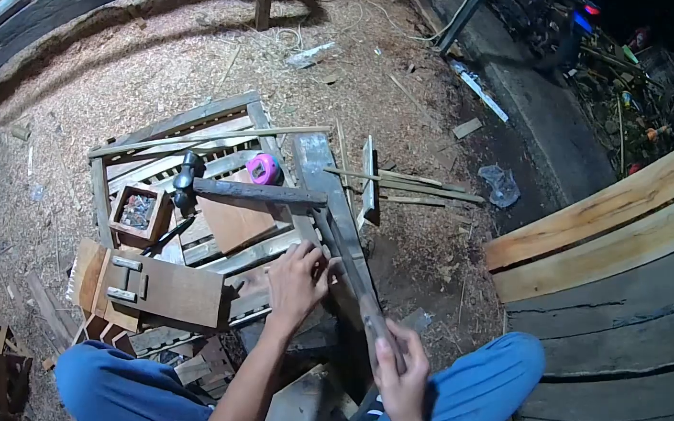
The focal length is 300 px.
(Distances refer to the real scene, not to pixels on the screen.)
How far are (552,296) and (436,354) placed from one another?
45.2 centimetres

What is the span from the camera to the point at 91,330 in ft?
1.78

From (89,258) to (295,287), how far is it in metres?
0.39

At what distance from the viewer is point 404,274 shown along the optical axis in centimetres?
95.1

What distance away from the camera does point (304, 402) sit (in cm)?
58.0

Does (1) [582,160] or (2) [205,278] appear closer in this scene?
(2) [205,278]

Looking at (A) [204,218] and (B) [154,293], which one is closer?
(B) [154,293]

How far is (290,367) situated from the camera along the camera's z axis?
723 mm

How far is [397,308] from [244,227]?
24.90 inches

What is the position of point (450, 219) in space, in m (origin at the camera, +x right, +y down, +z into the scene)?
(0.419, 0.035, 1.041)

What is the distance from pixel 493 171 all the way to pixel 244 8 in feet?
4.70

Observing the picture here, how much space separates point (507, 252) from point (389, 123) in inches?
26.46

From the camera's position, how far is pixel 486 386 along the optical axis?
0.36 meters

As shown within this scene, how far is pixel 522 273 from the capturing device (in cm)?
86.7

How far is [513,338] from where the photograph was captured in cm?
40.4

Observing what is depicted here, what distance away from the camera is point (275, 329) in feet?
1.31

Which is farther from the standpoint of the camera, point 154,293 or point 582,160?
point 582,160

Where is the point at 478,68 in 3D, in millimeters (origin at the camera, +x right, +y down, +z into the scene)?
(901, -915, 1572)

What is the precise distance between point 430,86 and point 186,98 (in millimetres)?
1090

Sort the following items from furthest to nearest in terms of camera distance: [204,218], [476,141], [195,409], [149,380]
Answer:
1. [476,141]
2. [204,218]
3. [195,409]
4. [149,380]

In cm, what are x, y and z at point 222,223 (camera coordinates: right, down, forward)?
(-20.3, 2.3, 49.8)

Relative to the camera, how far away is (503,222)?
44.86 inches

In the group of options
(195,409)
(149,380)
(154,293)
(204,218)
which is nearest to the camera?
(149,380)
